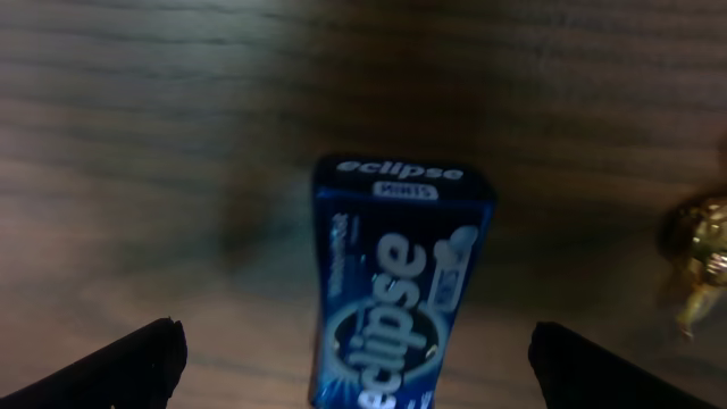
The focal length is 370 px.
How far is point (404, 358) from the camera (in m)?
0.098
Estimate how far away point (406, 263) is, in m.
0.085
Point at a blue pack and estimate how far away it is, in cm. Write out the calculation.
Position in the image: (400, 298)
Endpoints: (320, 282), (465, 284)
Size in the image = sqrt((465 - 320)^2 + (284 - 282)^2) = 145 px
Physical size ≈ 3.5 cm
Depth = focal length * physical size / size in the image = 370 * 3.5 / 145 = 8.9 cm
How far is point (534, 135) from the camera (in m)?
0.093
